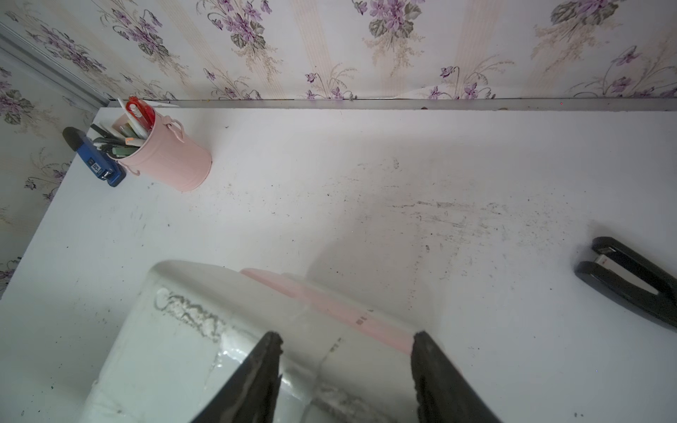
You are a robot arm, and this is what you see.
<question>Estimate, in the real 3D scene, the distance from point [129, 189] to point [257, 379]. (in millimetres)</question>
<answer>586 mm</answer>
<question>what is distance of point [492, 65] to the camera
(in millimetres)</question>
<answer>346 mm</answer>
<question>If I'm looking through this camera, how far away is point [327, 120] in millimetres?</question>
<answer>423 mm</answer>
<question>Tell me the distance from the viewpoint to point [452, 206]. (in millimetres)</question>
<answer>330 mm</answer>
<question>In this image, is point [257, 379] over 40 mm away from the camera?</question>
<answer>Yes</answer>
